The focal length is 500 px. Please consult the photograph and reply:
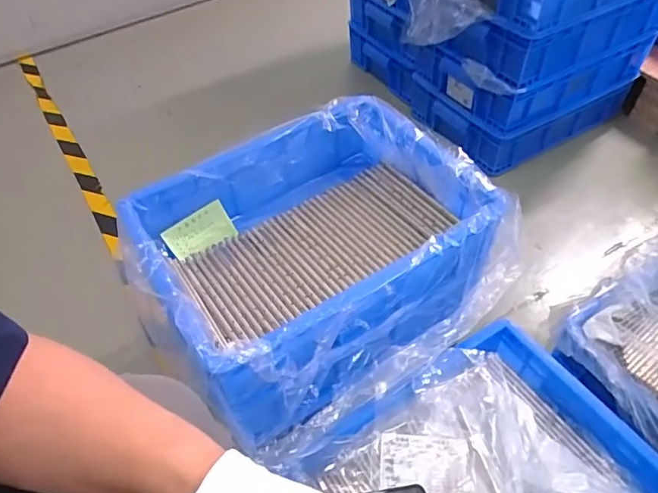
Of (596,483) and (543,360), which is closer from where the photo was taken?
(596,483)

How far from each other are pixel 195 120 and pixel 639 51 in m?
1.067

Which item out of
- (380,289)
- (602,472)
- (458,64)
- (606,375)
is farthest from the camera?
(458,64)

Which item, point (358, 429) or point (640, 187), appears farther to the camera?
point (640, 187)

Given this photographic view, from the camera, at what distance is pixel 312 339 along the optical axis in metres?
0.530

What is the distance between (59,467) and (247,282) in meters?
0.387

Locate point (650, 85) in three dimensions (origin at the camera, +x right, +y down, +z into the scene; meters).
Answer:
(0.721, -0.360, 1.173)

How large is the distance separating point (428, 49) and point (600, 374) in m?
0.720

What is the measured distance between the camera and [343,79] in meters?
1.387

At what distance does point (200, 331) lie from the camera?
0.508 meters

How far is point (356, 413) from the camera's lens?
0.659 metres

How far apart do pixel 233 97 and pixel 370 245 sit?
829 mm

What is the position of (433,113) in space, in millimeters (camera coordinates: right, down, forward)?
(240, -307, 1188)

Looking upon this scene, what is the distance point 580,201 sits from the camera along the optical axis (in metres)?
1.074

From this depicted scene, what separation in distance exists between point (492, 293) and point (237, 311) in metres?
0.318

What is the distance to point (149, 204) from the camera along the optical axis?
653 mm

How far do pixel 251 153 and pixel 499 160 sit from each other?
0.622 metres

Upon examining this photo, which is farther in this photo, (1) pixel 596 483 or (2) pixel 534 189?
(2) pixel 534 189

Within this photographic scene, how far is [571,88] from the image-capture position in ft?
3.440

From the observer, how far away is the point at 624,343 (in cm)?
70.0

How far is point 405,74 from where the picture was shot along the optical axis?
122.5 cm

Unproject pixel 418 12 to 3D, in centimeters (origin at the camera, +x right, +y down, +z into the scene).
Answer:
(17.8, -46.8, 103.0)

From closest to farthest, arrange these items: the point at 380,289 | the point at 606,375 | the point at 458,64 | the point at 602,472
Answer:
1. the point at 380,289
2. the point at 602,472
3. the point at 606,375
4. the point at 458,64
